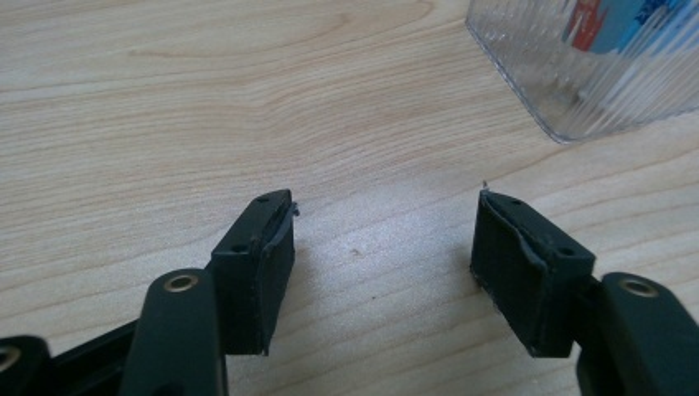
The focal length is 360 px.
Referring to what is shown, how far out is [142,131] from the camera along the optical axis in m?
0.13

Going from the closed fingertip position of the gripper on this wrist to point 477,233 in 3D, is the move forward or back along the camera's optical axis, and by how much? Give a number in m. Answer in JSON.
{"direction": "back", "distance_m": 0.021}

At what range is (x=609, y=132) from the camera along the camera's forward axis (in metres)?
0.13

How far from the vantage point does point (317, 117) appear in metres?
0.14

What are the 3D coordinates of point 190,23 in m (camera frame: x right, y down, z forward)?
(-0.075, -0.082, 0.166)

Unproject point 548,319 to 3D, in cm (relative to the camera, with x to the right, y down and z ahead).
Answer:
(3.9, 2.4, 6.9)

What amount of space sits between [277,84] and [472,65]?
0.08m

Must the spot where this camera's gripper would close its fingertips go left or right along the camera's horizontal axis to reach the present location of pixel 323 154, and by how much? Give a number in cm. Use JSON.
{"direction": "left", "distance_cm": 1.9}

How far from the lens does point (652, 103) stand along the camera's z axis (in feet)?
0.40

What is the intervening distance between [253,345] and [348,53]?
0.13 m

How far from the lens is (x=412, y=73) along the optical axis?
0.488ft

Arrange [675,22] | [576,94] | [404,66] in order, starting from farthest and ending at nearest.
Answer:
[404,66]
[576,94]
[675,22]

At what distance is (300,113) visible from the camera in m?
0.14

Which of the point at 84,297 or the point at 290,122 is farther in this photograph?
the point at 290,122

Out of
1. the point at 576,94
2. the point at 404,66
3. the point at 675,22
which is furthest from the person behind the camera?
the point at 404,66

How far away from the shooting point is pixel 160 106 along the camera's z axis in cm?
14.0

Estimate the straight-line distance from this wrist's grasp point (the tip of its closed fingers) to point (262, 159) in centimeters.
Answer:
4.8

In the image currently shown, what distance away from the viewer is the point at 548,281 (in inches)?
2.66

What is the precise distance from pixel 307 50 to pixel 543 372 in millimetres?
145

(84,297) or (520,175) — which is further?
(520,175)

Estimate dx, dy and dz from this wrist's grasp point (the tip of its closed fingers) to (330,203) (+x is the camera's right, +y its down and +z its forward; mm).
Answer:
(-16, -6, 5)

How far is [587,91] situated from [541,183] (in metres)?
0.03

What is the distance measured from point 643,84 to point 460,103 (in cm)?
5.6

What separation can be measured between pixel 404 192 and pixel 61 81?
0.485 ft

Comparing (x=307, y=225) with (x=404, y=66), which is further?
(x=404, y=66)

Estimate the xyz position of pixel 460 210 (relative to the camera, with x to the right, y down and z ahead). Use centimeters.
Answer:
(3.6, 0.4, 11.7)

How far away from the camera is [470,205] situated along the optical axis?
0.12m
